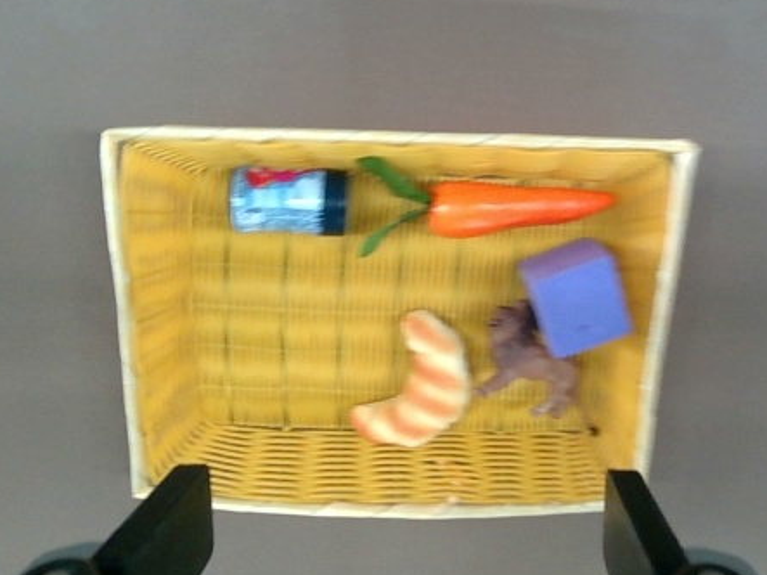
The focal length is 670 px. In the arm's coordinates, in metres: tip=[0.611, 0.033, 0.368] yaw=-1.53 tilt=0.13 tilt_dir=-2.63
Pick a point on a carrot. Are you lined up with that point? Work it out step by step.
Carrot: at (461, 206)
Spot straight below the gripper: (413, 217)
Offset right in the picture: about 0.035 m
Offset up in the picture: about 0.009 m
Picture right, in the arm's axes = (cos(yaw), sin(yaw)) = (cos(-1.53), sin(-1.53)) = (0.041, -0.999)
Picture up, in the arm's axes = (-sin(yaw), cos(yaw)) = (0.999, 0.041)
Move = offset right * picture right + offset up * picture up = 0.035 * (0.041, -0.999) + 0.009 * (0.999, 0.041) = (0.010, -0.035) m
Goal = tip + move = (0.611, 0.033) + (0.010, -0.035) = (0.621, -0.002) m
Length of the move = sqrt(0.010^2 + (-0.035)^2) = 0.036 m
Lined up (within 0.02 m)? 0.036 >= 0.02, so no
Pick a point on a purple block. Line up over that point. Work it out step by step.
Purple block: at (572, 281)
Spot straight below the gripper: (413, 217)
Offset right in the picture: about 0.111 m
Offset up in the picture: about -0.044 m
Picture right, in the arm's axes = (cos(yaw), sin(yaw)) = (cos(-1.53), sin(-1.53)) = (0.041, -0.999)
Picture up, in the arm's axes = (-sin(yaw), cos(yaw)) = (0.999, 0.041)
Move = offset right * picture right + offset up * picture up = 0.111 * (0.041, -0.999) + (-0.044) * (0.999, 0.041) = (-0.039, -0.113) m
Goal = tip + move = (0.611, 0.033) + (-0.039, -0.113) = (0.572, -0.080) m
Length of the move = sqrt((-0.039)^2 + (-0.113)^2) = 0.120 m
Lined up to begin with (within 0.02 m)? 0.120 >= 0.02, so no
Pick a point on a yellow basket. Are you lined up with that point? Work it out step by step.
Yellow basket: at (257, 336)
Spot straight below the gripper: (413, 217)
Offset right in the picture: about -0.126 m
Offset up in the picture: about -0.100 m
Picture right, in the arm's axes = (cos(yaw), sin(yaw)) = (cos(-1.53), sin(-1.53)) = (0.041, -0.999)
Picture up, in the arm's axes = (-sin(yaw), cos(yaw)) = (0.999, 0.041)
Move = offset right * picture right + offset up * picture up = -0.126 * (0.041, -0.999) + (-0.100) * (0.999, 0.041) = (-0.105, 0.122) m
Goal = tip + move = (0.611, 0.033) + (-0.105, 0.122) = (0.506, 0.155) m
Length of the move = sqrt((-0.105)^2 + 0.122^2) = 0.161 m
Lined up (within 0.02 m)? 0.161 >= 0.02, so no
